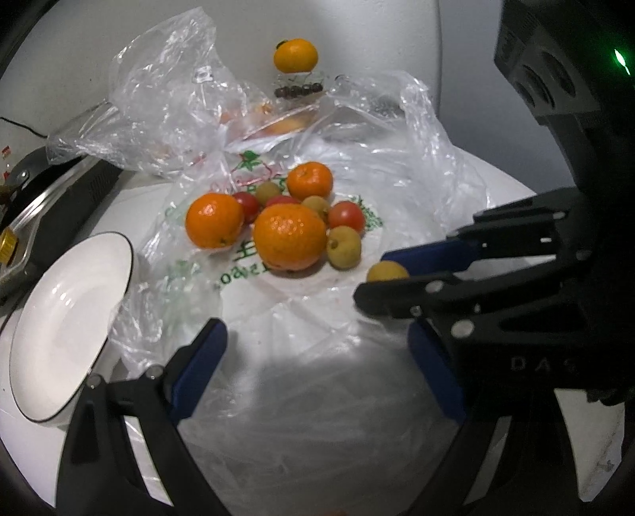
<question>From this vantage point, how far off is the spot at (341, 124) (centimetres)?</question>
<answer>21.9</answer>
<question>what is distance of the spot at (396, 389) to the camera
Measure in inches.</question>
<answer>3.8</answer>
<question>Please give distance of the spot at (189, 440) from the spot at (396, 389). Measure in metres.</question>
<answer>0.101</answer>
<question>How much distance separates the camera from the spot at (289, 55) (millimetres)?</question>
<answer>376</answer>
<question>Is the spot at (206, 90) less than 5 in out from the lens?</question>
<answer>nope</answer>
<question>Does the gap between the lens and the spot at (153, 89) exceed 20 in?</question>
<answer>nope</answer>
